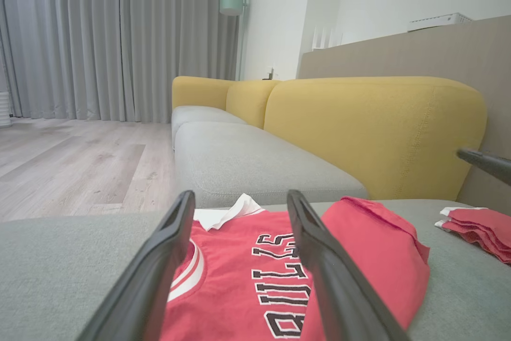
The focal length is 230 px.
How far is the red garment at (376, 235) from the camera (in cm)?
31.4
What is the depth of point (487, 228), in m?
0.343
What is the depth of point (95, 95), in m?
3.017
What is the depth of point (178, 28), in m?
3.025
